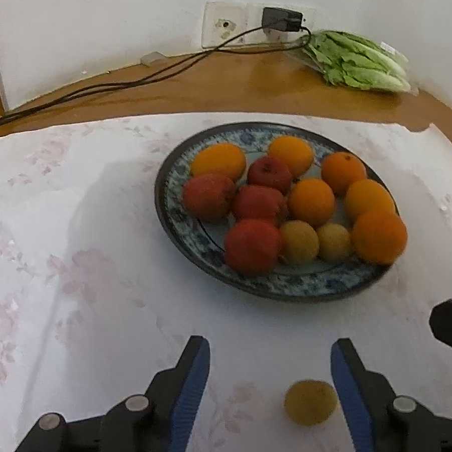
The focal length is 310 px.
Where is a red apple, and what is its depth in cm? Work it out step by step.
Position in the image: (268, 172)
Opposite edges: (249, 166), (293, 179)
Size in the image = sqrt((293 - 249)**2 + (179 - 166)**2) = 46 px
Real size ~ 3.0 cm
Distance = focal length * real size / size in the image = 310 * 3.0 / 46 = 20.2 cm
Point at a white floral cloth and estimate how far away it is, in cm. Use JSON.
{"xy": [50, 295], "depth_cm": 14.9}
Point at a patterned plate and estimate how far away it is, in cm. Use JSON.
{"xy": [315, 281], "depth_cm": 18.2}
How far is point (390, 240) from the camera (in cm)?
17.0
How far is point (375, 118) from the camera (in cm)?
37.6
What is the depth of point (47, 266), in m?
0.16
